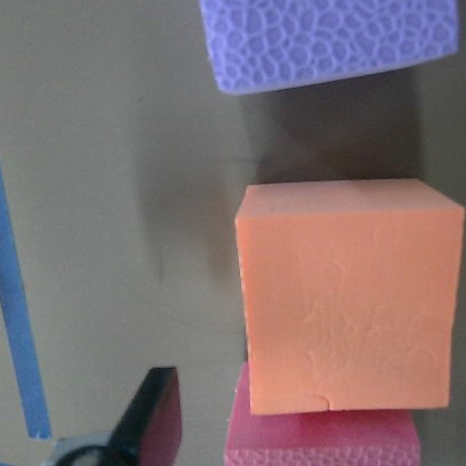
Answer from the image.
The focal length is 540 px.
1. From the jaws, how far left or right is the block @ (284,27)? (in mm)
left by 15
